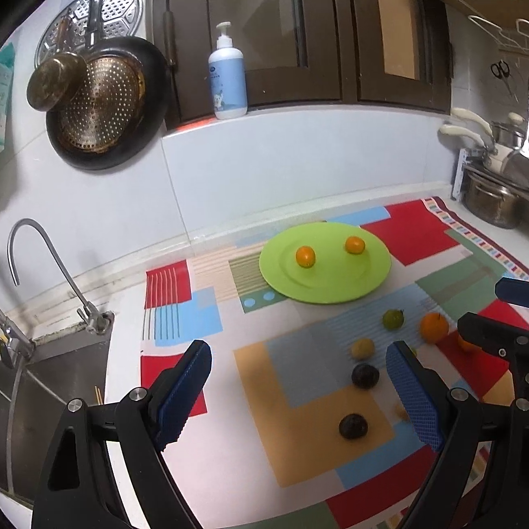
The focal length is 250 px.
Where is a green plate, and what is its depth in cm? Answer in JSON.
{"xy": [355, 285], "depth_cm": 36.7}
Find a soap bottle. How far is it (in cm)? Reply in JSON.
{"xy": [227, 77], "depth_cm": 29.5}
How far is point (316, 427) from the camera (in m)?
0.222
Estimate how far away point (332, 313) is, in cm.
34.1
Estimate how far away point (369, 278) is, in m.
0.371
